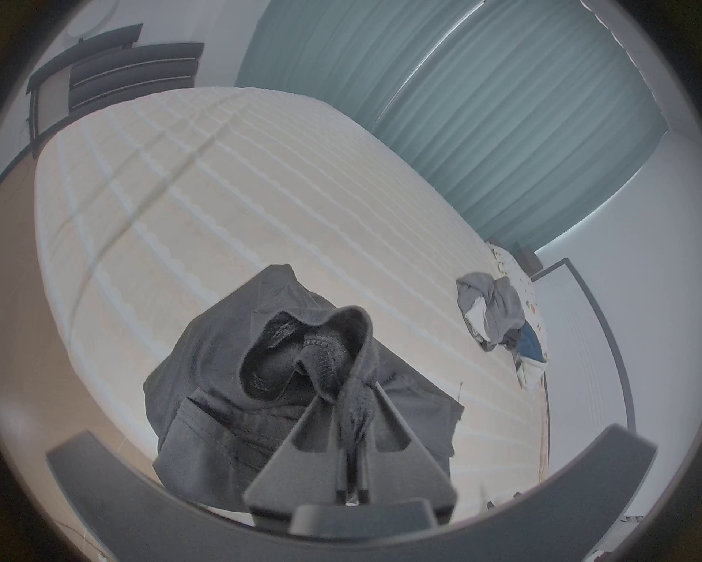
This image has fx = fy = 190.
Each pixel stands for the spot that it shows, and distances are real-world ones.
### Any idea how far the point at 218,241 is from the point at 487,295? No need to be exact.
approx. 24 in

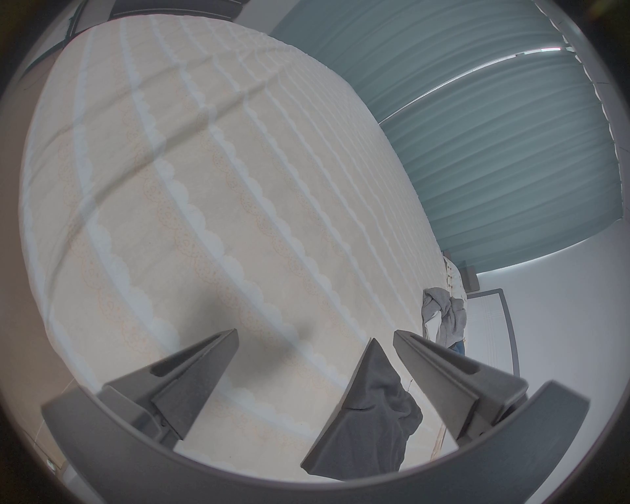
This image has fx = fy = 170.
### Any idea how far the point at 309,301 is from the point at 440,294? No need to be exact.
approx. 22 in

